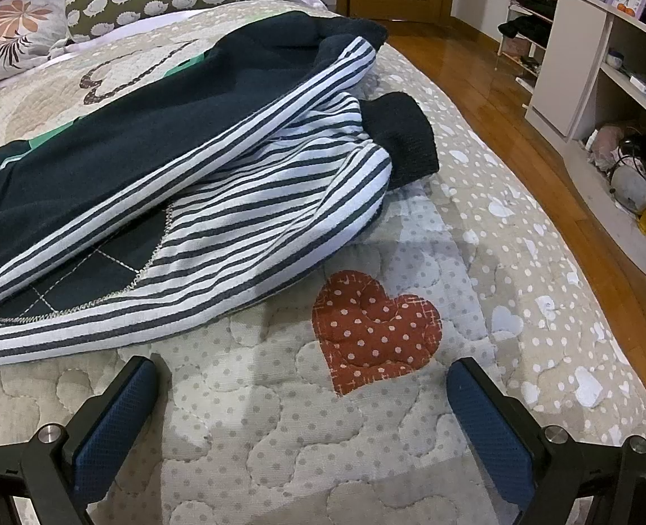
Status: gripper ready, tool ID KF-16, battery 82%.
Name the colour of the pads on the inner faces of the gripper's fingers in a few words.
Dark blue

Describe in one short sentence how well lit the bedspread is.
The bedspread is well lit, with some soft shadows across it.

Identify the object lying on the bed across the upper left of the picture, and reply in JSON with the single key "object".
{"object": "striped garment"}

Need to know the nearer one: pixel (277, 306) or the quilted bed at (285, 462).
quilted bed at (285, 462)

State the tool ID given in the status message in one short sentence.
The tool ID is KF-16.

